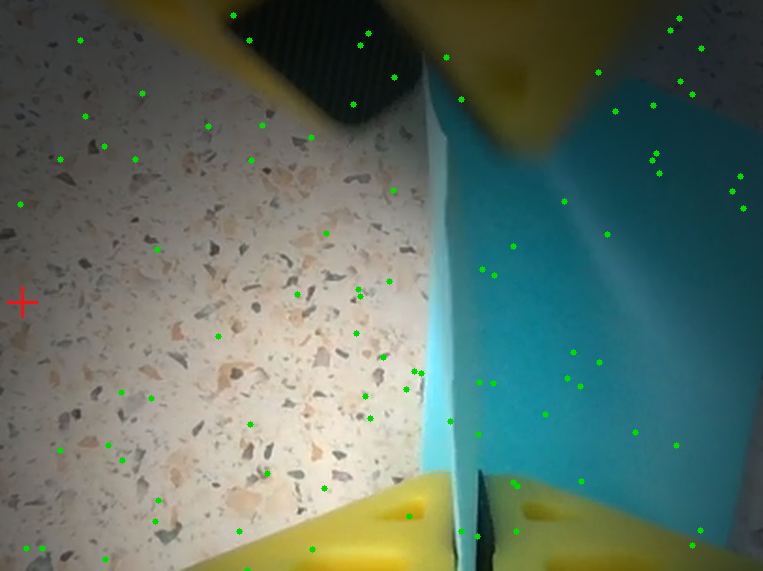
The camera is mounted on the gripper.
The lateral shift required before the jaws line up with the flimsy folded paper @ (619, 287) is 1 inch right.
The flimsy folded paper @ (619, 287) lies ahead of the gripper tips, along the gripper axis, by 2 inches.
